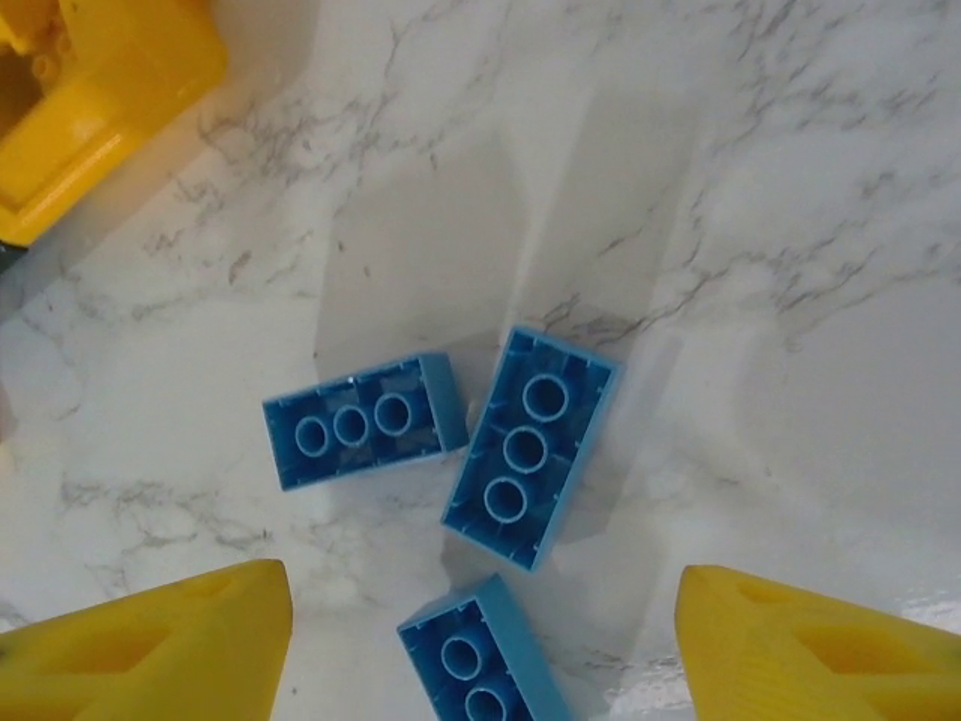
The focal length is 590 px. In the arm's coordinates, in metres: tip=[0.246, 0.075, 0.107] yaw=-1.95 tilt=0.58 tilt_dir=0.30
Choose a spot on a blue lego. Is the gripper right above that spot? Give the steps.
Blue lego: at (535, 434)
Where the gripper would land: (604, 486)
Gap right in the image ≈ -0.016 m
Gap up in the image ≈ 0.017 m
Image right, in the arm's axes = (cos(yaw), sin(yaw)) = (cos(-1.95), sin(-1.95)) = (-0.370, -0.929)
Image up, in the arm's axes = (-sin(yaw), cos(yaw)) = (0.929, -0.370)
Move = gap right × image right + gap up × image up = -0.016 × (-0.370, -0.929) + 0.017 × (0.929, -0.370) = (0.022, 0.009) m
Target = tip + move = (0.246, 0.075) + (0.022, 0.009) = (0.268, 0.084) m
Length of the move = √(0.022² + 0.009²) = 0.024 m
Lined up (within 0.02 m)? 0.024 ≥ 0.02, so no
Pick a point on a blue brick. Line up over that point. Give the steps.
Blue brick: at (388, 413)
Where the gripper would land: (604, 486)
Gap right in the image ≈ -0.064 m
Gap up in the image ≈ 0.022 m
Image right, in the arm's axes = (cos(yaw), sin(yaw)) = (cos(-1.95), sin(-1.95)) = (-0.370, -0.929)
Image up, in the arm's axes = (-sin(yaw), cos(yaw)) = (0.929, -0.370)
Move = gap right × image right + gap up × image up = -0.064 × (-0.370, -0.929) + 0.022 × (0.929, -0.370) = (0.044, 0.051) m
Target = tip + move = (0.246, 0.075) + (0.044, 0.051) = (0.290, 0.126) m
Length of the move = √(0.044² + 0.051²) = 0.067 m
Lined up already (within 0.02 m)? 0.067 ≥ 0.02, so no
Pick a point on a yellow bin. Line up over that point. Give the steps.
Yellow bin: at (98, 74)
Where the gripper would land: (604, 486)
Gap right in the image ≈ -0.160 m
Gap up in the image ≈ 0.135 m
Image right, in the arm's axes = (cos(yaw), sin(yaw)) = (cos(-1.95), sin(-1.95)) = (-0.370, -0.929)
Image up, in the arm's axes = (-sin(yaw), cos(yaw)) = (0.929, -0.370)
Move = gap right × image right + gap up × image up = -0.160 × (-0.370, -0.929) + 0.135 × (0.929, -0.370) = (0.185, 0.099) m
Target = tip + move = (0.246, 0.075) + (0.185, 0.099) = (0.431, 0.174) m
Length of the move = √(0.185² + 0.099²) = 0.210 m
Lined up already (within 0.02 m)? 0.210 ≥ 0.02, so no
